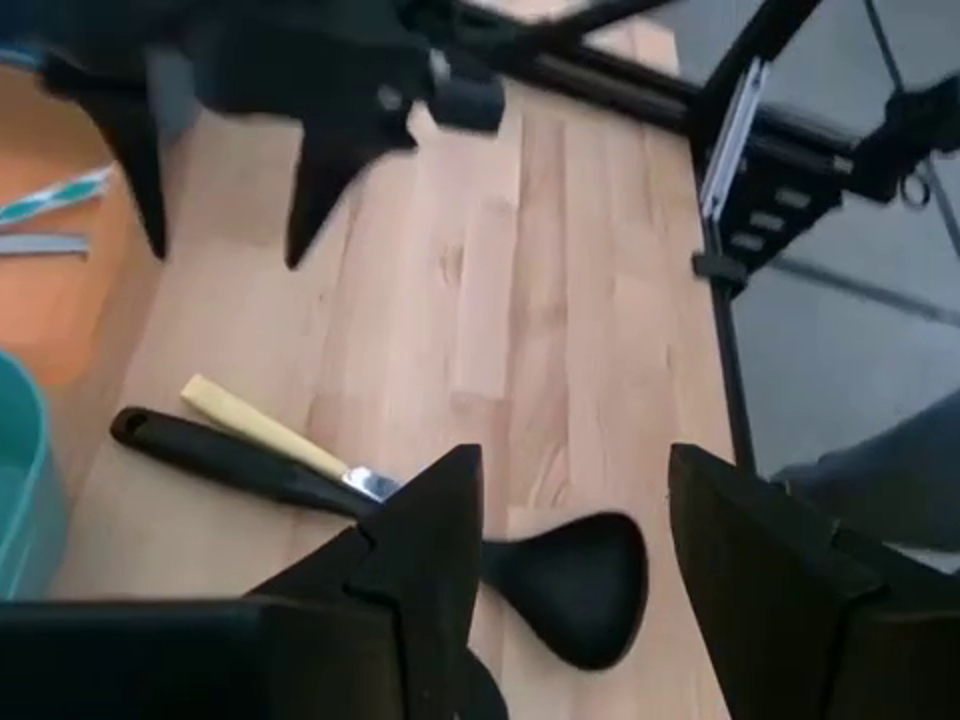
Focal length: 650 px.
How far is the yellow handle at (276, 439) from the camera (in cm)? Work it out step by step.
Real span ≈ 11.0 cm
Opposite edges: (187, 386), (340, 477)
Apparent span = √((340 - 187)² + (477 - 386)²) = 178 px
Depth = focal length × real span / apparent span = 650 × 11.0 / 178 = 40.2 cm
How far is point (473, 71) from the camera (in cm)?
23.9
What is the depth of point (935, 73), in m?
3.133
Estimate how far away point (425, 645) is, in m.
0.070
